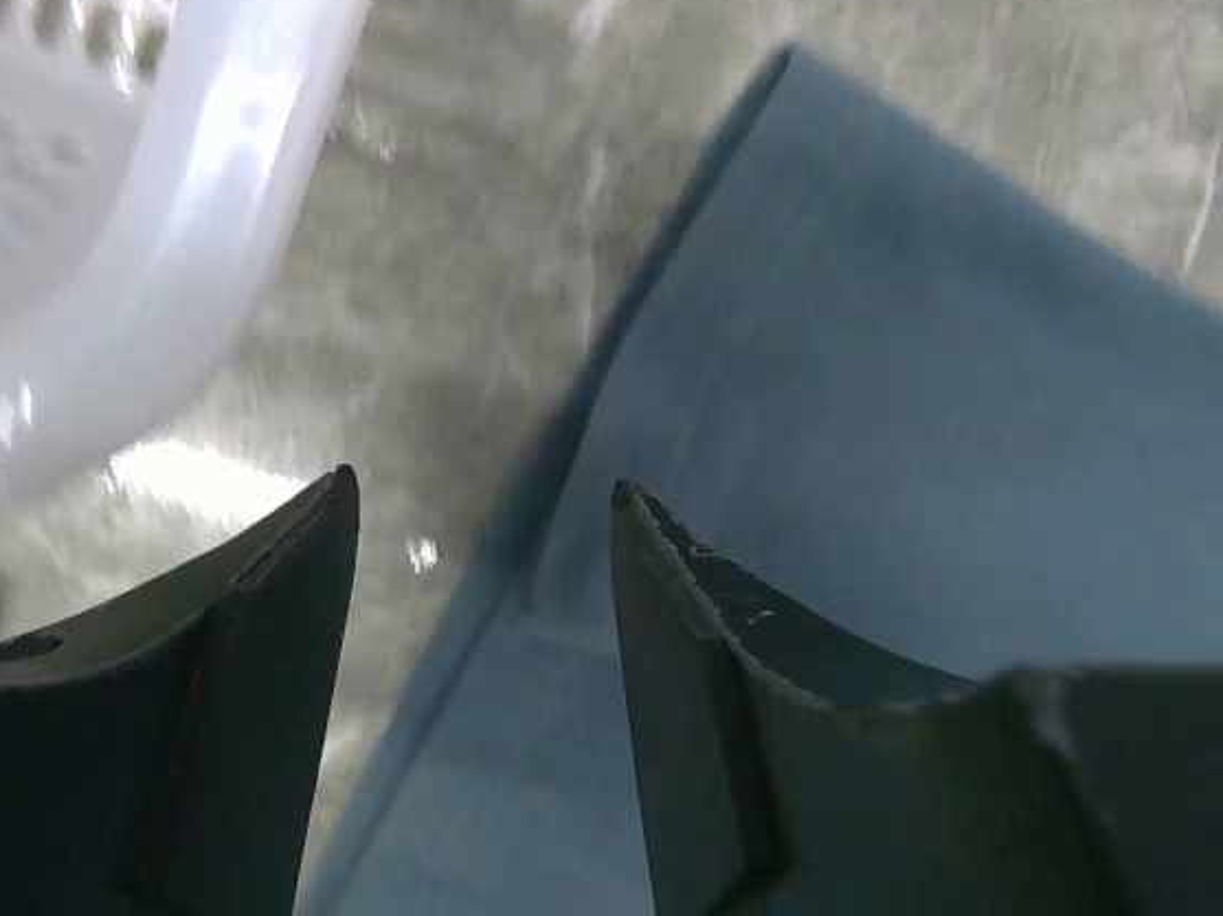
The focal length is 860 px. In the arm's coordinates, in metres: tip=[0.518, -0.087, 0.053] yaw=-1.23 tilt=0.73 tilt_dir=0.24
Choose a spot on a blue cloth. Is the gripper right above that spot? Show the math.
Blue cloth: pixel (923, 405)
Spot straight below the gripper: (475, 452)
Error right in the image: about 0.094 m
Error up in the image: about 0.011 m
Image right, in the arm's axes = (cos(yaw), sin(yaw)) = (cos(-1.23), sin(-1.23)) = (0.334, -0.942)
Image up, in the arm's axes = (-sin(yaw), cos(yaw)) = (0.942, 0.334)
Move = error right * image right + error up * image up = 0.094 * (0.334, -0.942) + 0.011 * (0.942, 0.334) = (0.042, -0.085) m
New position = tip + move = (0.518, -0.087) + (0.042, -0.085) = (0.560, -0.172) m
Distance to move = sqrt(0.042^2 + (-0.085)^2) = 0.095 m
Lined up (within 0.02 m)? 0.095 >= 0.02, so no
